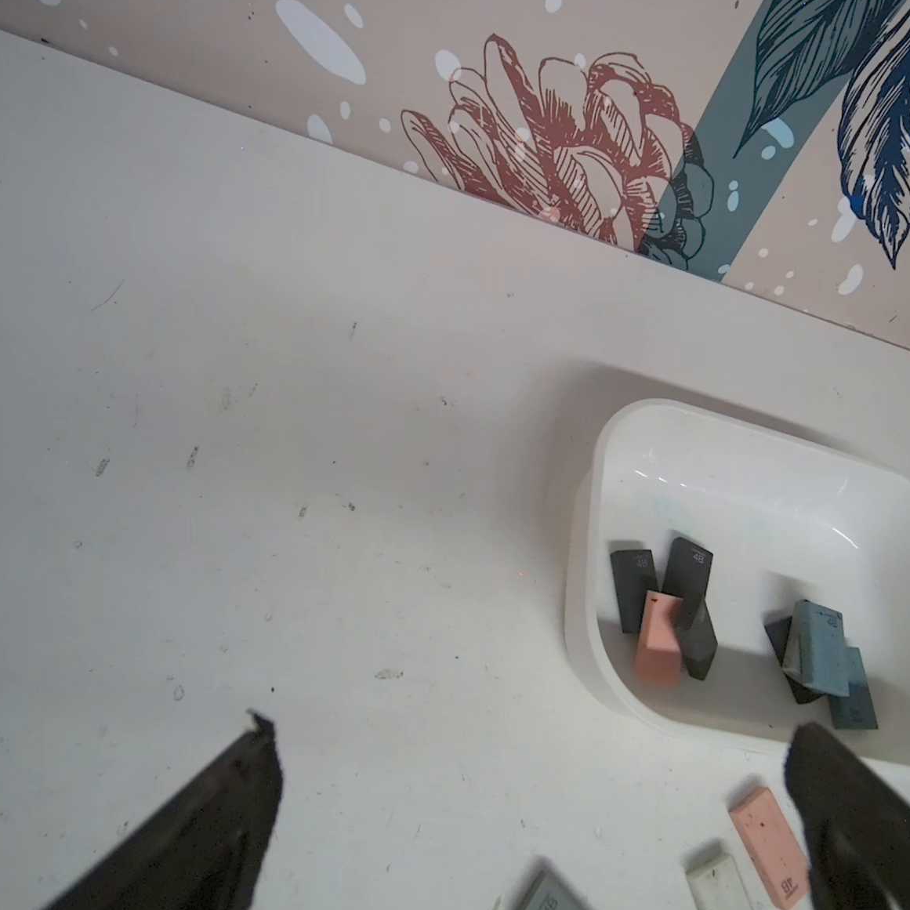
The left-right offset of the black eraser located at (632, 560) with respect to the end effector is 63 mm right.
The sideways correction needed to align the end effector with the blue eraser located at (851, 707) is 195 mm right.
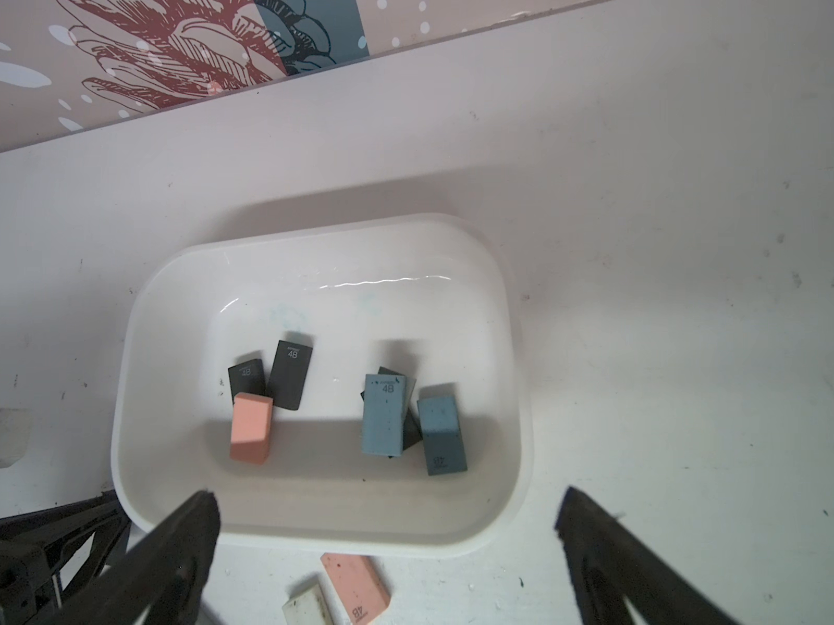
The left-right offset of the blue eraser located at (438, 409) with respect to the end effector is 32 mm right.
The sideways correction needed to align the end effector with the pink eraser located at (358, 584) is 19 mm left.
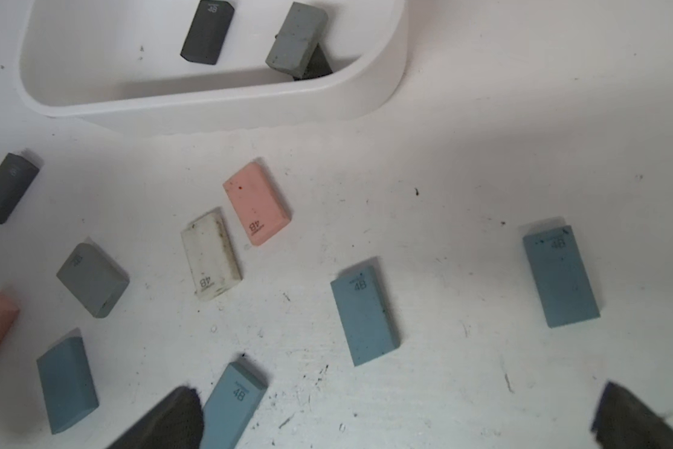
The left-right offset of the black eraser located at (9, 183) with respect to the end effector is 286 mm left.
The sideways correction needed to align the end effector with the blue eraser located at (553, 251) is 80 mm right.
